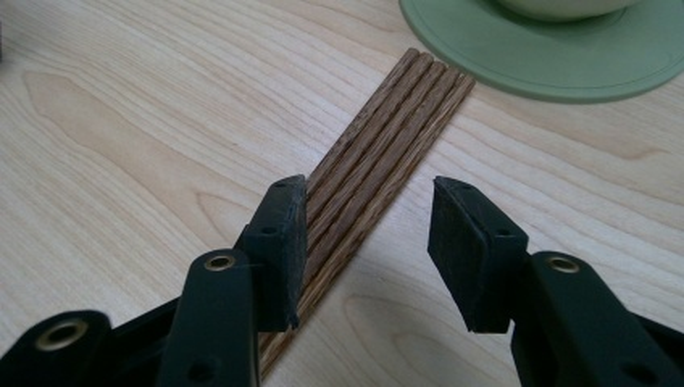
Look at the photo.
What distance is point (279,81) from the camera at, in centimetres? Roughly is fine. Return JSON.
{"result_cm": 18}
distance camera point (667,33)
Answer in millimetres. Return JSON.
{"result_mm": 176}
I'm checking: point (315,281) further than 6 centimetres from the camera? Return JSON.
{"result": true}
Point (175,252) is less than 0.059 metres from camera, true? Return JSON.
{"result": false}
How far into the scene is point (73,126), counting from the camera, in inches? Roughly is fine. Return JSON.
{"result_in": 7}
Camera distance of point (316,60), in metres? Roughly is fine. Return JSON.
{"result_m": 0.18}
